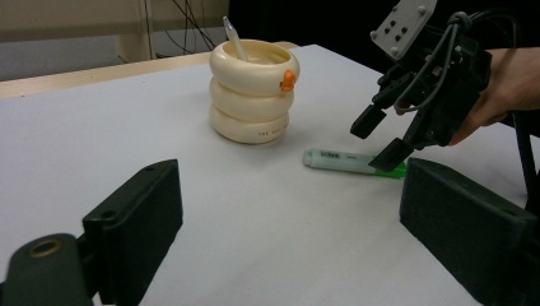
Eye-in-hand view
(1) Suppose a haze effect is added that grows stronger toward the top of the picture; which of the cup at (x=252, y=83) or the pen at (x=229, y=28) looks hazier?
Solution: the pen
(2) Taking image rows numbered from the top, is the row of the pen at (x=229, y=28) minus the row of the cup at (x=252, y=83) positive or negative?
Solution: negative
